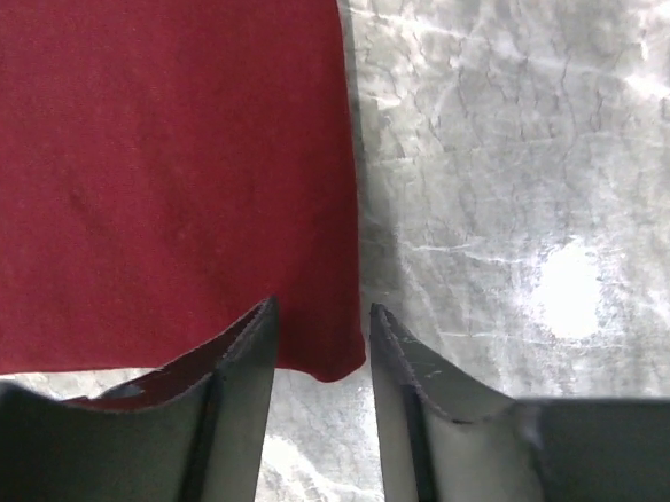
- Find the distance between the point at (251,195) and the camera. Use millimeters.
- 176 mm
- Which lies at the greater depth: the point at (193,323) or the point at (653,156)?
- the point at (193,323)
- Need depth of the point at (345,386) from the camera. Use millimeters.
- 179 mm
